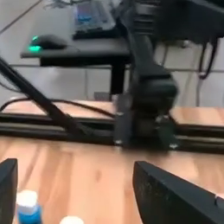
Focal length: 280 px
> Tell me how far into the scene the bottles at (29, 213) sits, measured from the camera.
35.9 centimetres
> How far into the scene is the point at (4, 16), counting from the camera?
415.4 centimetres
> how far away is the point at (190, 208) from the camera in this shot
7.4 centimetres
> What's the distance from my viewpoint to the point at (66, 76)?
279.7 centimetres
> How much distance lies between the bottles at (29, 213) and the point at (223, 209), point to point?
33.6 centimetres
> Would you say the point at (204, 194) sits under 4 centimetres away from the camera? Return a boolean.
false
